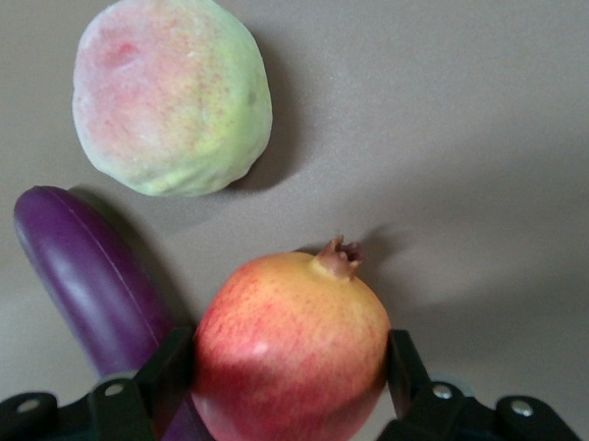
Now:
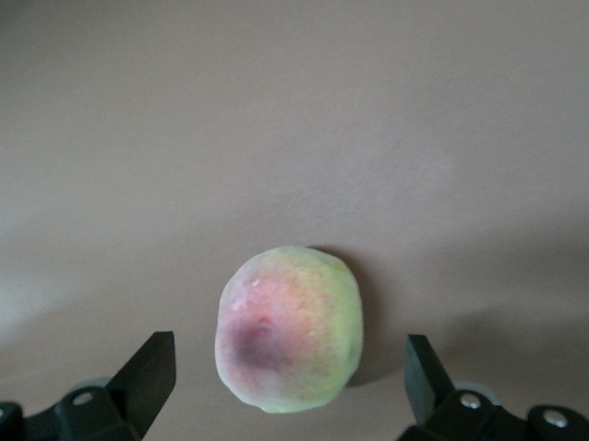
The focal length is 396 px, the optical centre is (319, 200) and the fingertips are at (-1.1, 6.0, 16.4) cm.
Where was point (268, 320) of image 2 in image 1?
[131, 46]
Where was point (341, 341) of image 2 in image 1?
[235, 73]
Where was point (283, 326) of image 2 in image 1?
[151, 49]
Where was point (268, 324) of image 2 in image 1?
[132, 51]
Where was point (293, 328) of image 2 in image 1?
[166, 50]
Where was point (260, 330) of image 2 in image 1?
[122, 61]
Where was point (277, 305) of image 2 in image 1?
[141, 25]
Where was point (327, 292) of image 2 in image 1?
[209, 15]
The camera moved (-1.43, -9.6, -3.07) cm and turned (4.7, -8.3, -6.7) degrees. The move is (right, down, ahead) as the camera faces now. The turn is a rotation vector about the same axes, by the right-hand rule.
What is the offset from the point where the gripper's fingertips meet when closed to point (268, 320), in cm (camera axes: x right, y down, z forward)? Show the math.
Same point in image 1: (131, 46)
Lens distortion: small
Corrected for the turn = (131, 46) rotated by (-4.7, 8.3, 6.7) degrees = (217, 73)
Shift in y = 73 - 320 = -247 px
Pixels from centre = 73 - 200 = -127 px
Depth = (focal length * move down - pixels from centre * move ahead) / shift = (396 * (-9.6) - (-127) * (-3.07)) / (-247) = (-3801.6 - 389.89) / (-247) = -4191.49 / (-247) = 17.0 cm
Right of the camera = (x - centre x) * depth / focal length = (268 - 319) * 17.0 / 396 = -2.2 cm
Down from the camera = (y - centre y) * depth / focal length = (320 - 200) * 17.0 / 396 = 5.2 cm
Offset = (right, down, depth) - fingertips = (-2.2, 5.2, 17.0) - (-1.1, 6.0, 16.4) = (-1.1, -0.8, 0.6) cm
If I closed now, would that point be between the fingertips? maybe
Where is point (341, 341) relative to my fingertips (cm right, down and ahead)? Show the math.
Same point in image 1: (235, 73)
Lens distortion: small
Corrected for the turn = (235, 73) rotated by (-4.7, 8.3, 6.7) degrees = (308, 105)
Shift in y = 105 - 341 = -236 px
Pixels from centre = 105 - 200 = -95 px
Depth = (focal length * move down - pixels from centre * move ahead) / shift = (396 * (-9.6) - (-95) * (-3.07)) / (-236) = (-3801.6 - 291.65) / (-236) = -4093.25 / (-236) = 17.3 cm
Right of the camera = (x - centre x) * depth / focal length = (341 - 319) * 17.3 / 396 = 1.0 cm
Down from the camera = (y - centre y) * depth / focal length = (341 - 200) * 17.3 / 396 = 6.2 cm
Offset = (right, down, depth) - fingertips = (1.0, 6.2, 17.3) - (-1.1, 6.0, 16.4) = (2.1, 0.2, 0.9) cm
If I closed now, would that point be between the fingertips? maybe
